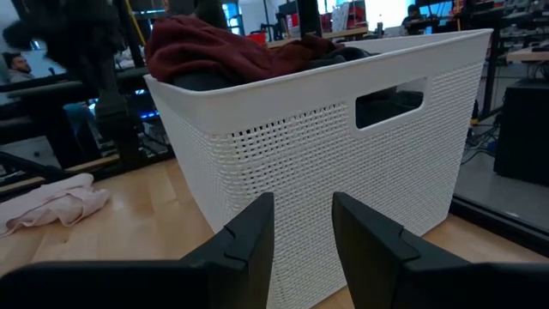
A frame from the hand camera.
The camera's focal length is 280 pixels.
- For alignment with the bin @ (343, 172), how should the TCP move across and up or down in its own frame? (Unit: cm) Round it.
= 4 to the right / 4 down
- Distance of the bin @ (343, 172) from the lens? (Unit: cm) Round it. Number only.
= 22
